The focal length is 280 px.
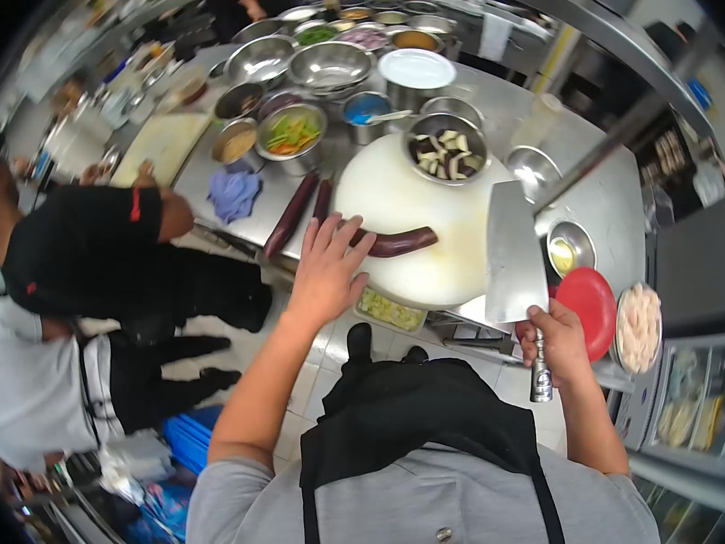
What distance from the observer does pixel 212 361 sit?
1343 millimetres

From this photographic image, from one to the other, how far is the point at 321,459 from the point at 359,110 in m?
0.688

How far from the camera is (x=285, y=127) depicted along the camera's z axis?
558 millimetres

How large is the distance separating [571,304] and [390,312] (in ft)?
2.681

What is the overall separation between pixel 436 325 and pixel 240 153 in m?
1.048

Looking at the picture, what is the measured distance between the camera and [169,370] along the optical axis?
135.8 cm

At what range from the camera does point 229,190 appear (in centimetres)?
57.8

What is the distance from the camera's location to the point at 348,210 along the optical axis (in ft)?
1.577

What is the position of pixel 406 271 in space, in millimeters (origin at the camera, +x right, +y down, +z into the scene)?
(72, 0, 452)

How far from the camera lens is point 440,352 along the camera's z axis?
125.9 centimetres

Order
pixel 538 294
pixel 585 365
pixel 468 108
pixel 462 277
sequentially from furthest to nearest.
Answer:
pixel 468 108, pixel 462 277, pixel 538 294, pixel 585 365

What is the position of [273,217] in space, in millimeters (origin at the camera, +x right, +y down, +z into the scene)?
(-207, -128, 618)

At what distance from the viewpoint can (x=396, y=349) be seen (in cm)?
127.5

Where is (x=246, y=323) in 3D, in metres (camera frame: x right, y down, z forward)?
(-0.572, 0.245, 1.269)

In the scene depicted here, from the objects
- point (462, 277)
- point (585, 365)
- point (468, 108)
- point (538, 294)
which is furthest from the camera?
point (468, 108)

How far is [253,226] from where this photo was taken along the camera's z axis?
0.606m

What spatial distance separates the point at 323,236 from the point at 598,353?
0.514 meters

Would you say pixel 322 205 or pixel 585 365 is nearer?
pixel 585 365

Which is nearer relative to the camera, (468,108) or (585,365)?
(585,365)

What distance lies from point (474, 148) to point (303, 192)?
0.376m

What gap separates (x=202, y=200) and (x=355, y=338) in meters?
0.922

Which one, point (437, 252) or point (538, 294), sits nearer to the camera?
point (538, 294)

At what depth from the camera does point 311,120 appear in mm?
549
